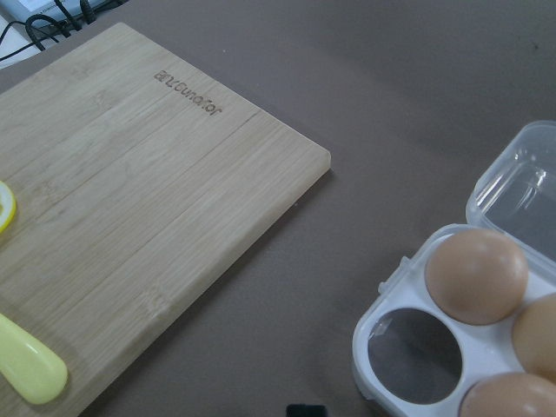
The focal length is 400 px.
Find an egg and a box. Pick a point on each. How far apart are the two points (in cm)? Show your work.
Egg: pixel (475, 271), depth ≈ 17.6 cm
Box: pixel (420, 358), depth ≈ 20.9 cm
Offset across the image ≈ 5.2 cm
Depth offset = 20.9 - 17.6 = 3.3 cm
Straight-line distance = √(offset across the image² + depth offset²) = √(5.2² + 3.3²) = 6.2 cm
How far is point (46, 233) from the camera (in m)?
0.246
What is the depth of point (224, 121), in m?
0.287
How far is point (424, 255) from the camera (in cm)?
20.4
